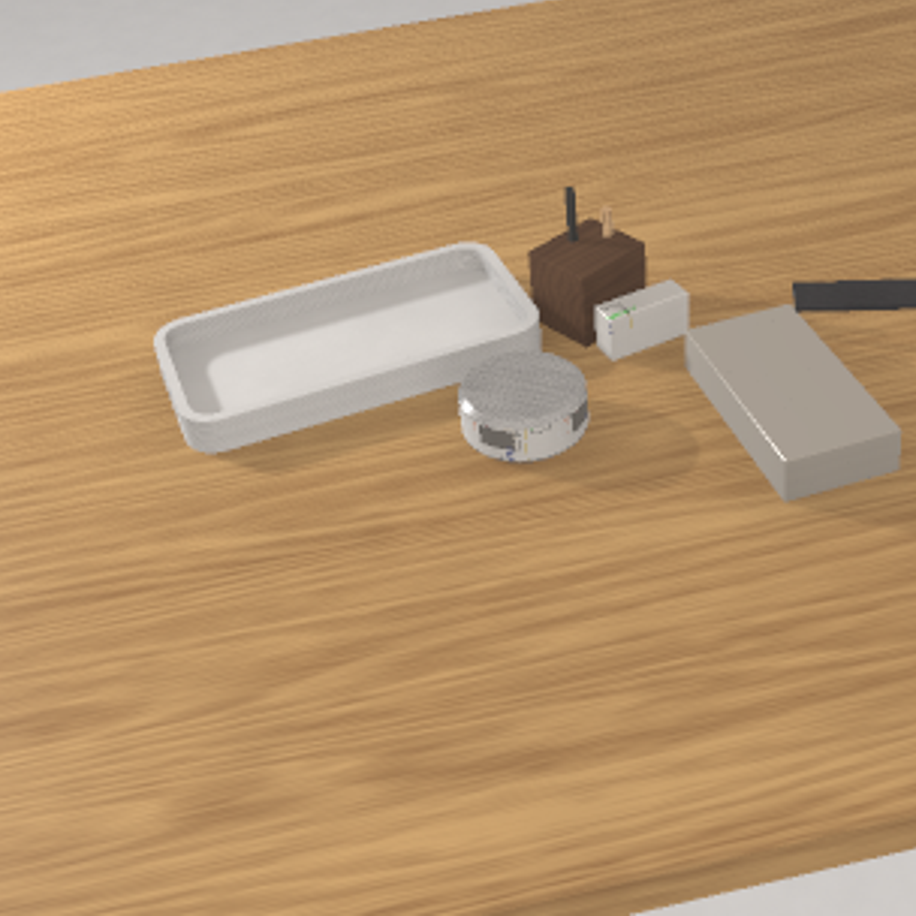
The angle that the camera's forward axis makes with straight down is 52°.
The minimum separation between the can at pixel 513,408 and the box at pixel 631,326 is 0.049 metres.
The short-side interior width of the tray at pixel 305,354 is 0.121 metres.
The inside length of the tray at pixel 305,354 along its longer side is 0.246 metres.
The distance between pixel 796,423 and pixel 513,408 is 0.180 metres.
